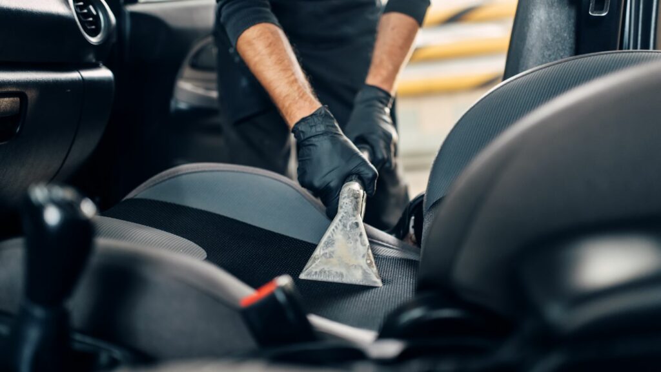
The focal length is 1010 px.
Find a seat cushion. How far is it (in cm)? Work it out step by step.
Location: (268, 235)
Edges: (143, 185), (410, 296)
Apparent size = √((410 − 143)² + (296 − 185)²) = 289 px
True size ≈ 38.8 cm
Depth = focal length × true size / apparent size = 1010 × 38.8 / 289 = 135.6 cm
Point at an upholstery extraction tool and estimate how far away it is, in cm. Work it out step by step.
Location: (346, 243)
Edges: (339, 281), (363, 150)
Apparent size = √((363 − 339)² + (281 − 150)²) = 133 px
True size ≈ 16.7 cm
Depth = focal length × true size / apparent size = 1010 × 16.7 / 133 = 126.8 cm
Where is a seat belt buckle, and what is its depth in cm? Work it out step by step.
Location: (277, 314)
Edges: (255, 290), (302, 341)
Apparent size = √((302 − 255)² + (341 − 290)²) = 69 px
True size ≈ 6.3 cm
Depth = focal length × true size / apparent size = 1010 × 6.3 / 69 = 92.2 cm
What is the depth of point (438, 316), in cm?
92.2
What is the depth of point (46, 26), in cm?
154.7
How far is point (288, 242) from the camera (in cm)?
134.4
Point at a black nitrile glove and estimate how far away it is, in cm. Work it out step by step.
Location: (328, 159)
Edges: (307, 115), (336, 211)
Apparent size = √((336 − 307)² + (211 − 115)²) = 100 px
True size ≈ 15.8 cm
Depth = focal length × true size / apparent size = 1010 × 15.8 / 100 = 159.6 cm
